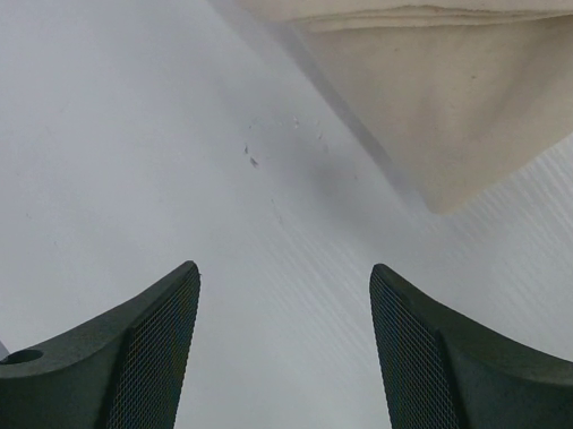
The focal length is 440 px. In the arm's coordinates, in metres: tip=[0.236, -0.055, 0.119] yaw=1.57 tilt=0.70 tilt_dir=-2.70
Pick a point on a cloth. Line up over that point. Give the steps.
Cloth: pixel (472, 48)
Where the gripper would land: (350, 203)
Offset right in the image ≈ 0.055 m
Offset up in the image ≈ 0.076 m
Image right, in the arm's axes = (cos(yaw), sin(yaw)) = (cos(1.57), sin(1.57)) = (0.001, 1.000)
Image up, in the arm's axes = (-sin(yaw), cos(yaw)) = (-1.000, 0.001)
Move = offset right * image right + offset up * image up = 0.055 * (0.001, 1.000) + 0.076 * (-1.000, 0.001) = (-0.076, 0.055) m
New position = tip + move = (0.236, -0.055) + (-0.076, 0.055) = (0.160, 0.000) m
Length of the move = sqrt((-0.076)^2 + 0.055^2) = 0.094 m
Lined up before moving (within 0.02 m)? 0.094 >= 0.02, so no
